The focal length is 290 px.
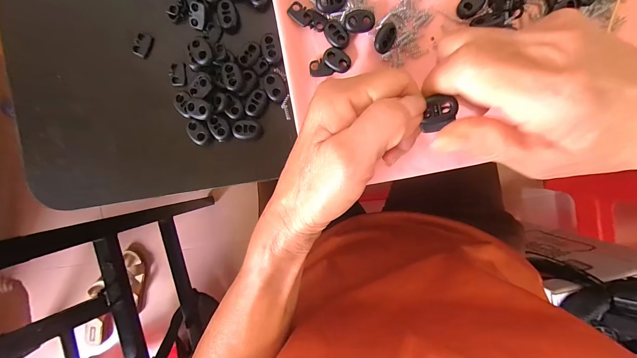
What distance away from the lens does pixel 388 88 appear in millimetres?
149

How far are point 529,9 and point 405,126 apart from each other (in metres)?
0.171

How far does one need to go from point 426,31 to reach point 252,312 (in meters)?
0.236

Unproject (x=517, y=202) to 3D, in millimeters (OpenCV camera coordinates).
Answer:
(681, 81, 987)

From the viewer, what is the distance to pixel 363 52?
8.51 inches

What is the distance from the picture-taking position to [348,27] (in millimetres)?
210

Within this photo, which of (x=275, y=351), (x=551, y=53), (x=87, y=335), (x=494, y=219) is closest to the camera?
(x=551, y=53)

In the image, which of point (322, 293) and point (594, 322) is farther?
point (594, 322)

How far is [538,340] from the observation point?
17.6 cm

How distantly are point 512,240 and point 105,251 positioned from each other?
630 mm

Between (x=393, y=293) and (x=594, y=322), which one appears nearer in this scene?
(x=393, y=293)

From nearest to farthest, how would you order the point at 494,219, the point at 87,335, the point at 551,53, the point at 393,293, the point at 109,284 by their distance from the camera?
the point at 551,53, the point at 393,293, the point at 494,219, the point at 109,284, the point at 87,335

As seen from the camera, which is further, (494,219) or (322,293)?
(494,219)

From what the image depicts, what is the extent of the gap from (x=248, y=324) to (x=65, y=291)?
1.208m

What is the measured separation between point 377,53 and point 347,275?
205mm

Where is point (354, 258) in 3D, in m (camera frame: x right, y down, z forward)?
(0.039, 0.085, 0.310)

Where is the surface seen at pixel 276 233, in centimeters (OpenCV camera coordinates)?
(-2.5, 3.3, 17.4)

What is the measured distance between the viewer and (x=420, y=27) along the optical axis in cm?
21.5

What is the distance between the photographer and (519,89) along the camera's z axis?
123 mm

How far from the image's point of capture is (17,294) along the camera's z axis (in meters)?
0.847

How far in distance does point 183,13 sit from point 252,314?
22.4 cm

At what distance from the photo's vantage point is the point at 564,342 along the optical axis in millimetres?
173

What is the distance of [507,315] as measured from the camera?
20.2 centimetres
